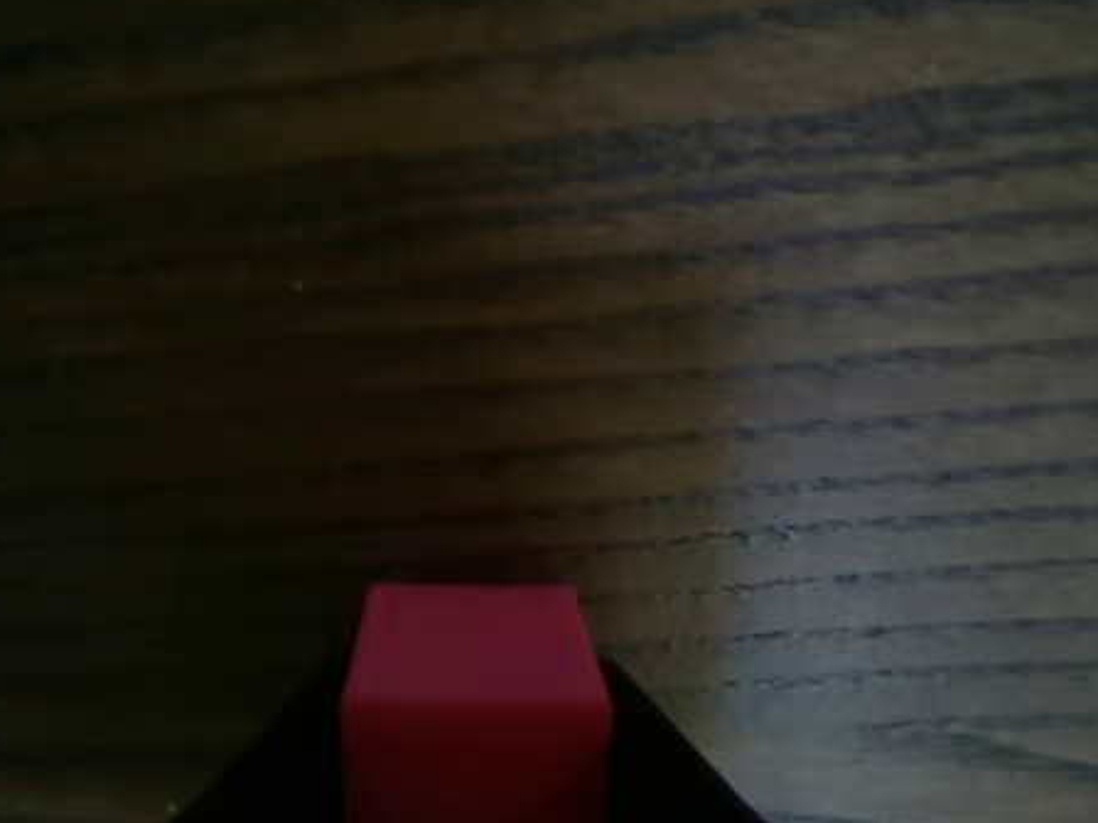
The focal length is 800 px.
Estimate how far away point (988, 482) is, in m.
0.099
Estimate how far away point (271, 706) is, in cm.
8.3
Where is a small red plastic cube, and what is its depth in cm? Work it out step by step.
Position in the image: (475, 698)
Opposite edges: (342, 717), (610, 717)
Size in the image = 610 - 342 = 268 px
Real size ~ 2.5 cm
Depth = focal length * real size / size in the image = 800 * 2.5 / 268 = 7.5 cm
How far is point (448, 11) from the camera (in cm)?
8.7
